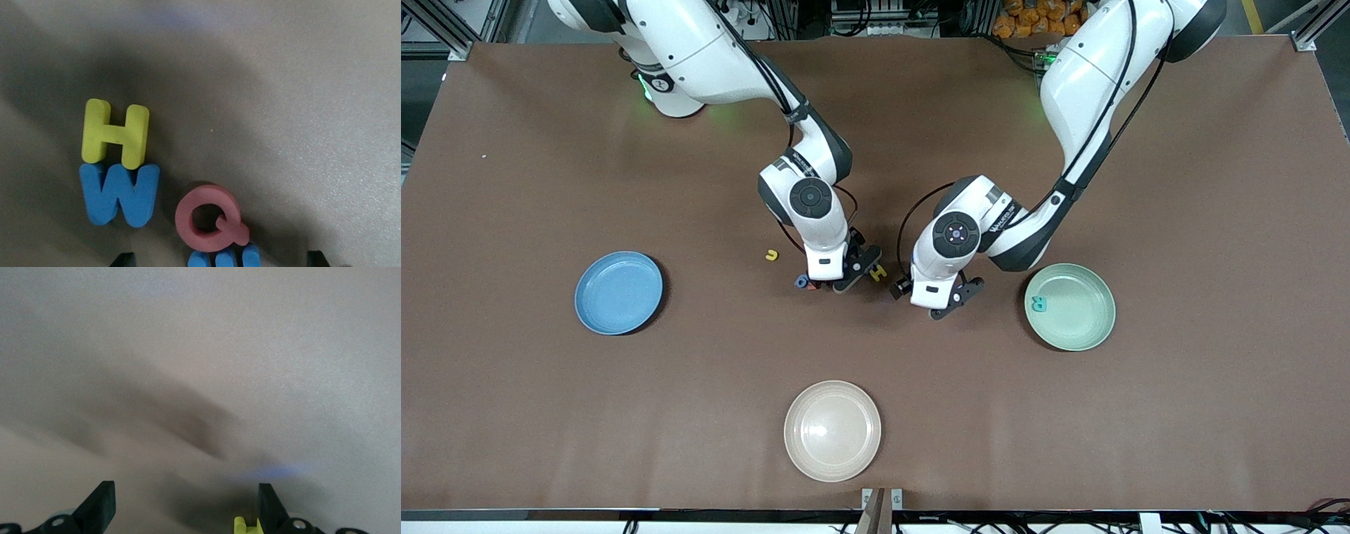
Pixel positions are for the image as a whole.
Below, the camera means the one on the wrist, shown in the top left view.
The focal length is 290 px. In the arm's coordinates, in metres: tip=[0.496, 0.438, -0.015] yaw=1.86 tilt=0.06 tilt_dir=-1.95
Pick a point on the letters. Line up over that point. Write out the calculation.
Letters: pixel (139, 203)
Going straight down, the gripper lands at: (222, 256)
Offset right in the picture: about -0.038 m
Offset up in the picture: about 0.035 m
Picture right, in the arm's axes = (cos(yaw), sin(yaw)) = (cos(1.86), sin(1.86)) = (-0.285, 0.958)
Picture up, in the arm's axes = (-sin(yaw), cos(yaw)) = (-0.958, -0.285)
Move = offset right * picture right + offset up * picture up = -0.038 * (-0.285, 0.958) + 0.035 * (-0.958, -0.285) = (-0.023, -0.046) m
New position = tip + move = (0.496, 0.438) + (-0.023, -0.046) = (0.473, 0.392) m
Distance to move = sqrt((-0.023)^2 + (-0.046)^2) = 0.051 m
Already lined up (within 0.02 m)? 0.051 >= 0.02, so no
